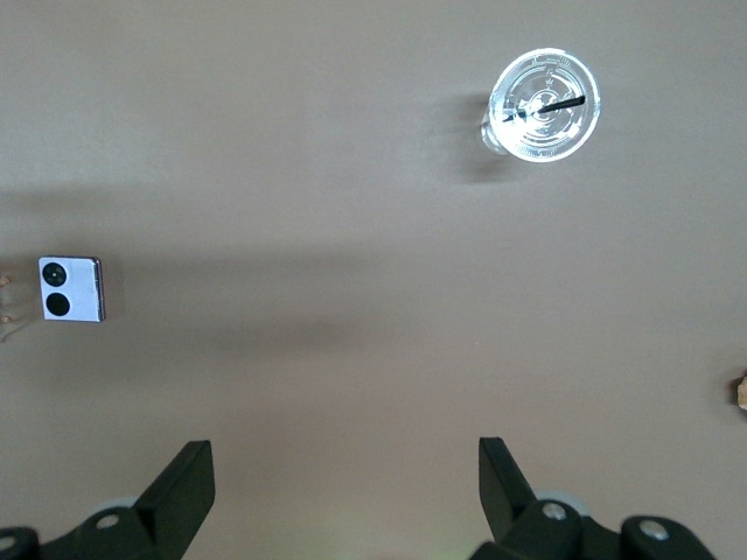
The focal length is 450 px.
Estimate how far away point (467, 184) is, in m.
0.55
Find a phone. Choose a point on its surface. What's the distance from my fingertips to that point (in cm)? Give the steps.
Where the fingertips would meet: pixel (346, 446), depth ~ 16.4 cm
Phone: pixel (72, 291), depth ~ 58.2 cm
Forward = object depth - fingertip depth = 58.2 - 16.4 = 41.8 cm
Right of the fingertips ~ -38.4 cm
Down from the fingertips ~ -4.8 cm
Distance = sqrt(forward**2 + right**2 + down**2) = sqrt(41.8**2 + (-38.4)**2 + (-4.8)**2) = 57.0 cm
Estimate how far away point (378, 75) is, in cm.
53.1
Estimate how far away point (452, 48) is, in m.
0.52
